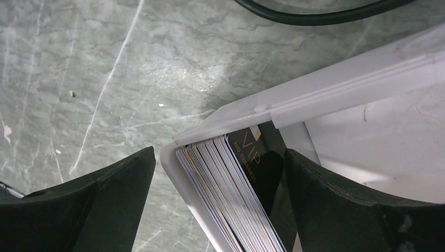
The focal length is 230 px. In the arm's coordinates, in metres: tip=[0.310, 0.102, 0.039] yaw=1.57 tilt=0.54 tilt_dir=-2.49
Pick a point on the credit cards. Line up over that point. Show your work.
Credit cards: pixel (231, 204)
Spot straight below the gripper: (217, 153)
Error right in the picture ≈ 0.020 m
Error up in the picture ≈ -0.010 m
Picture right, in the arm's axes = (cos(yaw), sin(yaw)) = (cos(1.57), sin(1.57)) = (0.001, 1.000)
Picture up, in the arm's axes = (-sin(yaw), cos(yaw)) = (-1.000, 0.001)
Move = error right × picture right + error up × picture up = 0.020 × (0.001, 1.000) + (-0.010) × (-1.000, 0.001) = (0.010, 0.020) m
New position = tip + move = (0.310, 0.102) + (0.010, 0.020) = (0.320, 0.122) m
Distance to move = √(0.010² + 0.020²) = 0.022 m
Lined up to begin with (within 0.02 m)? 0.022 ≥ 0.02, so no
